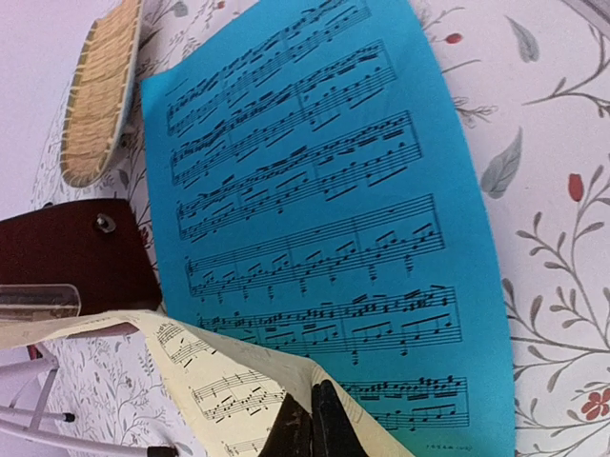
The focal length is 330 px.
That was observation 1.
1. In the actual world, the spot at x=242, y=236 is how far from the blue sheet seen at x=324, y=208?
55mm
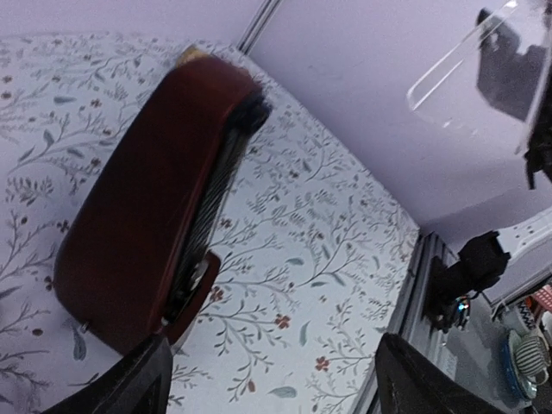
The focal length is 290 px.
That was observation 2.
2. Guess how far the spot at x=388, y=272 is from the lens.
441mm
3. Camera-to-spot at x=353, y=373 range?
279mm
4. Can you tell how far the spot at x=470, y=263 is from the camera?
419mm
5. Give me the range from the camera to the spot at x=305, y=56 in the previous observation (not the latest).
161mm
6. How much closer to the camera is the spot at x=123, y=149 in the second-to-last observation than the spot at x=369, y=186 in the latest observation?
338mm
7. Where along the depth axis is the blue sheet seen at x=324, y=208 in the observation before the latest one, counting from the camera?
155mm
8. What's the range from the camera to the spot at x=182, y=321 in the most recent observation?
166mm
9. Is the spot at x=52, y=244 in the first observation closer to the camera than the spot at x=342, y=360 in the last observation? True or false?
true
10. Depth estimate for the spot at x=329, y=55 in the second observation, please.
677mm
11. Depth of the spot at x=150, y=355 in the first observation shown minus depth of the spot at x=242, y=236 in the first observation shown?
62mm
